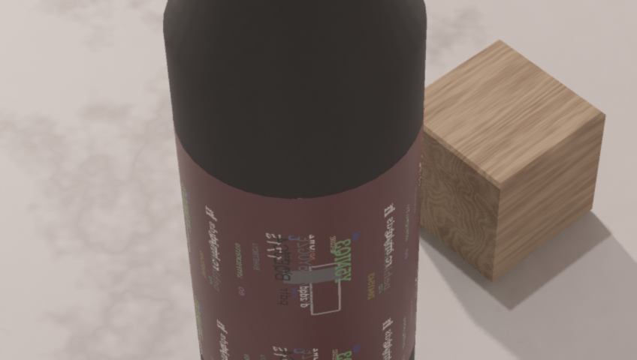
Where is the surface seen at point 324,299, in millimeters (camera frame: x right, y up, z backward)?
(2, -37, -540)

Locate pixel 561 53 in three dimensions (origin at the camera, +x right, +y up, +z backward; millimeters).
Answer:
(105, 55, -759)

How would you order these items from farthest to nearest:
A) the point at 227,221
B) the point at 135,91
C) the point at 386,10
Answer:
1. the point at 135,91
2. the point at 227,221
3. the point at 386,10

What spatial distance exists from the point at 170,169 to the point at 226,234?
7.64 inches

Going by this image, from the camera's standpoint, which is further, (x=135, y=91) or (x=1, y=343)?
(x=135, y=91)

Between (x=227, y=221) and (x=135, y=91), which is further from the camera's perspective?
(x=135, y=91)

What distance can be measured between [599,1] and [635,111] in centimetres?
6.9

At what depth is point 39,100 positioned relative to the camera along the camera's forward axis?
0.746m

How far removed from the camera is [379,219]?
0.524 metres

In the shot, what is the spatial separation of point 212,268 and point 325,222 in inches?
2.01

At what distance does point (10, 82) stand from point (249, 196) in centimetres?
27.4

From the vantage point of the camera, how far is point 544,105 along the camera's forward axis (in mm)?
659

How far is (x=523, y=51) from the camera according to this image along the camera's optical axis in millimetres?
760

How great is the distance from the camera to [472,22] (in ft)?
2.538

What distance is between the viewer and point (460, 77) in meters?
0.670

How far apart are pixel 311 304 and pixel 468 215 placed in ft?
0.444

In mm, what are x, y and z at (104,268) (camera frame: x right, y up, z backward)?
(-83, -34, -683)

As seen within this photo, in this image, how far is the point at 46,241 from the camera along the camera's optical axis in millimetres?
692

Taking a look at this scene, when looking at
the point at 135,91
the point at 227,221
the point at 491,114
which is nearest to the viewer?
the point at 227,221

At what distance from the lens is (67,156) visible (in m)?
0.723

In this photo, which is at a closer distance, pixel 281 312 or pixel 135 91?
pixel 281 312

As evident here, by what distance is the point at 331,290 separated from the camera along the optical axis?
0.538 meters

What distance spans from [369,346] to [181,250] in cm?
14.2
